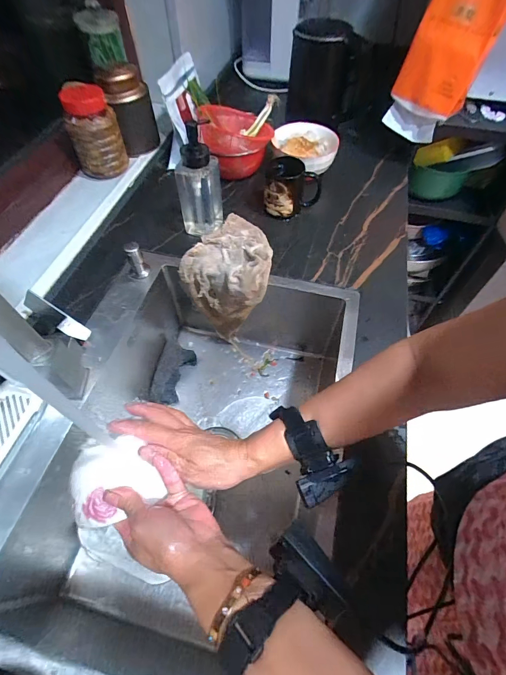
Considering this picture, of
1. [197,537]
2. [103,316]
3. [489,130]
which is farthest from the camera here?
[489,130]

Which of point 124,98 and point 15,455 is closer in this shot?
point 15,455

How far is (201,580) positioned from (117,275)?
0.526 metres

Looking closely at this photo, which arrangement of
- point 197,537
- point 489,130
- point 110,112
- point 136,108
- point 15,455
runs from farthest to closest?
point 489,130
point 136,108
point 110,112
point 15,455
point 197,537

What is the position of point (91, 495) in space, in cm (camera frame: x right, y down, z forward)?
(-16.4, 16.0, 34.3)

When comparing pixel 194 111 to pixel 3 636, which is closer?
pixel 3 636

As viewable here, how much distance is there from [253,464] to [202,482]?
0.175 ft

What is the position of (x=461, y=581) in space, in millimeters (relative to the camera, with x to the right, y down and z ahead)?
(214, 251, 347)

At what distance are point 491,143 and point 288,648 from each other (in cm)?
115.3

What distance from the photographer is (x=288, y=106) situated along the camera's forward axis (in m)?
1.002

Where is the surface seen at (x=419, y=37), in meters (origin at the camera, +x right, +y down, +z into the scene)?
(0.342, -0.618, 0.696)

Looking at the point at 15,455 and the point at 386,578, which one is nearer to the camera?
the point at 386,578

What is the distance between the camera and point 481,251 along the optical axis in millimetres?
1092

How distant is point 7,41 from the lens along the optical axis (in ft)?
2.351

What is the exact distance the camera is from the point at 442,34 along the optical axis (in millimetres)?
650

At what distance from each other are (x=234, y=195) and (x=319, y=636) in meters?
0.791

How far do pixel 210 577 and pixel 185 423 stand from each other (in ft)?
0.531

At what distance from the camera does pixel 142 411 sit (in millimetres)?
396

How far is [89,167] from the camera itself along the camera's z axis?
71.2cm

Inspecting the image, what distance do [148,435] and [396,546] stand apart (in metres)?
0.319

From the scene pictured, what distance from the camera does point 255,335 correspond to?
2.601ft

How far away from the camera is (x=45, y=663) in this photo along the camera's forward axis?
348 millimetres

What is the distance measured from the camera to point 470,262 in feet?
3.710
